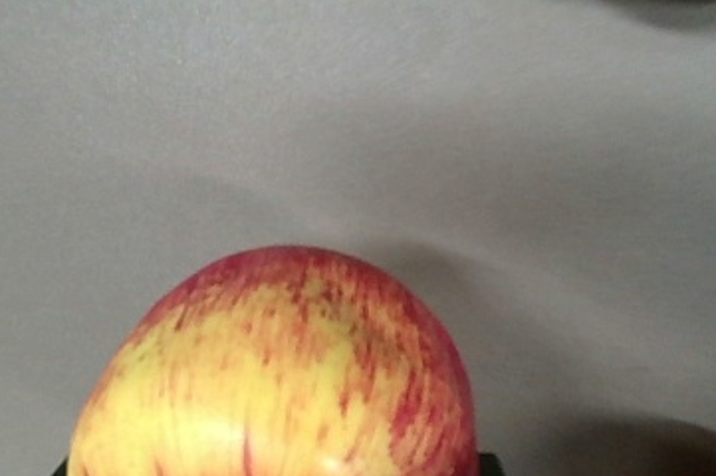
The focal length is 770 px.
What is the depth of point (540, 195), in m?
0.191
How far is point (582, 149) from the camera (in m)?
0.188
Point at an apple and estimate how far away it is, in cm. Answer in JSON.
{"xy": [272, 463], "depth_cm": 11.2}
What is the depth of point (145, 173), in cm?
21.0
